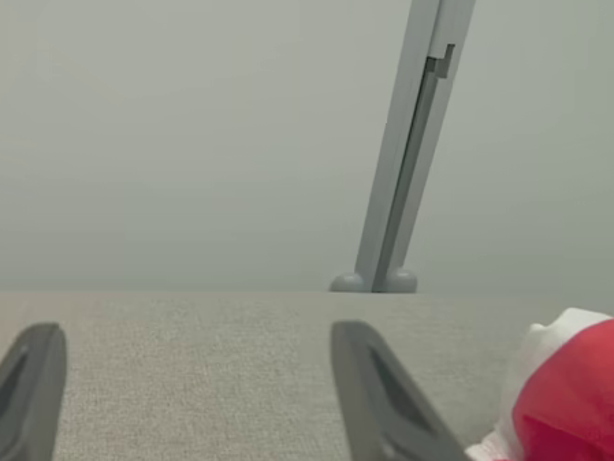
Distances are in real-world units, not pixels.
* **est. distance point (x=208, y=274) to point (x=372, y=37):** 305 millimetres.
* **est. distance point (x=156, y=334) to point (x=219, y=121):** 352 millimetres.
* **est. distance point (x=119, y=326) to point (x=323, y=282):** 435 millimetres.
* **farther-by point (x=208, y=274) vs point (x=119, y=326):** 367 millimetres.
* **nearer to lens (point (x=517, y=364) / point (x=323, y=282)):** Point (x=517, y=364).
